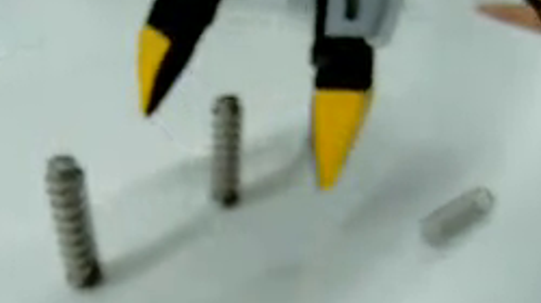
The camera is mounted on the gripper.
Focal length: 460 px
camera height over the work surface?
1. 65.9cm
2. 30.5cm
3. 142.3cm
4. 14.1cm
4

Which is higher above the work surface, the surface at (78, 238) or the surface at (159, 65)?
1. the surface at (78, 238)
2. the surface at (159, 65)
2

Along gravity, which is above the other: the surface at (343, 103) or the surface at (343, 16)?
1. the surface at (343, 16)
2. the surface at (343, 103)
1

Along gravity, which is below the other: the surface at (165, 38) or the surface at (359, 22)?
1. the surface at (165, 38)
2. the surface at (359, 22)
1

